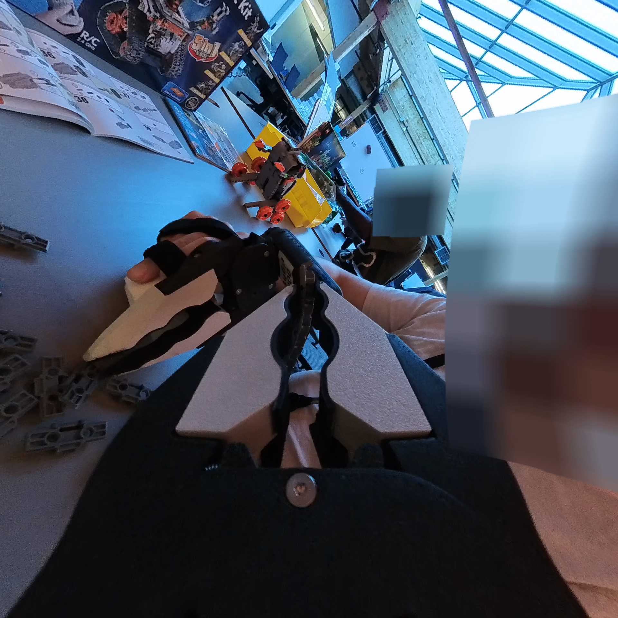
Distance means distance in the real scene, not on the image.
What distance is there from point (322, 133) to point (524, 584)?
1520 millimetres

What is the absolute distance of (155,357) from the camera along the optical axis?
197 millimetres

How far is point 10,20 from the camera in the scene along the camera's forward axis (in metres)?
0.24

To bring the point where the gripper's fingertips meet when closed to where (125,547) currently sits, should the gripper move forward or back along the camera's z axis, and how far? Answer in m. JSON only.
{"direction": "back", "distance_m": 0.109}

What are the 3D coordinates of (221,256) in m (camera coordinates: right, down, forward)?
(-0.068, -0.041, 0.203)

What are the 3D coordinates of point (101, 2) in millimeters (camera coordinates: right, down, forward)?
(-261, -385, 326)

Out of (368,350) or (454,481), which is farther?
(368,350)

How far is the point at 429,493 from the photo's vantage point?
0.05 meters

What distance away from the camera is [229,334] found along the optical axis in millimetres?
96

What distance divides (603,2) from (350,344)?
291.11 inches

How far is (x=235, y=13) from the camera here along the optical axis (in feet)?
1.40

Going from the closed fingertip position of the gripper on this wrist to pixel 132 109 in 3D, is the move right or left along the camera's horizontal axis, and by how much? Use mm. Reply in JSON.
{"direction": "left", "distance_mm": 259}

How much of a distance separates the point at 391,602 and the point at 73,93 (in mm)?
474

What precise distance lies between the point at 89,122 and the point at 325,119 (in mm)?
1579

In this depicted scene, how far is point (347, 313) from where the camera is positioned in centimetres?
10.7

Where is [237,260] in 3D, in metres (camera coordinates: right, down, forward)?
(-0.058, -0.040, 0.212)

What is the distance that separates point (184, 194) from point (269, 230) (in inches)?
8.58

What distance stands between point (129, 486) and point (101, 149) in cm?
38.0

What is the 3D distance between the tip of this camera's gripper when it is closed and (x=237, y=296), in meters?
0.10

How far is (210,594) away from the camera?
1.52 inches

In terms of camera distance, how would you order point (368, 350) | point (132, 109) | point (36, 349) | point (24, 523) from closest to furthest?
point (368, 350)
point (24, 523)
point (36, 349)
point (132, 109)

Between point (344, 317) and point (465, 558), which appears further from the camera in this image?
point (344, 317)

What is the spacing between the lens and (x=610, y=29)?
13.539 feet

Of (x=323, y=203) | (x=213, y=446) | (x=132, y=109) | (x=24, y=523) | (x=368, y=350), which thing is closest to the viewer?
(x=213, y=446)

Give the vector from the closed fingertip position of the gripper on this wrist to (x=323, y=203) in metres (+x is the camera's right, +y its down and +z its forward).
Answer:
(0.053, -0.361, 0.772)

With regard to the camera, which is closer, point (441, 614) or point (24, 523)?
point (441, 614)

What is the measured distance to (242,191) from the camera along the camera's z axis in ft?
1.94
